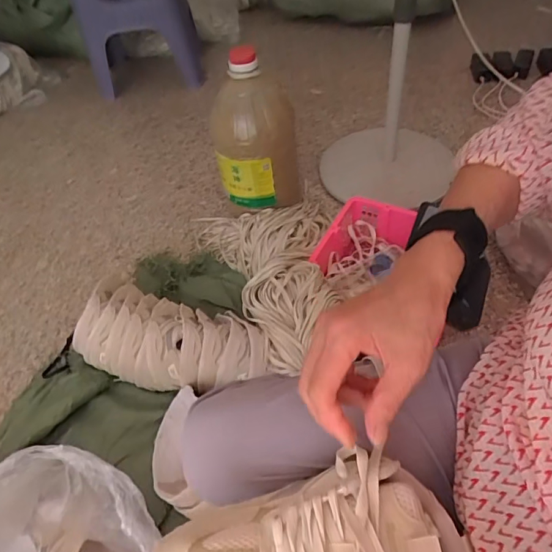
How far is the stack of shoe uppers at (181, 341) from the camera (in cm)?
88.0
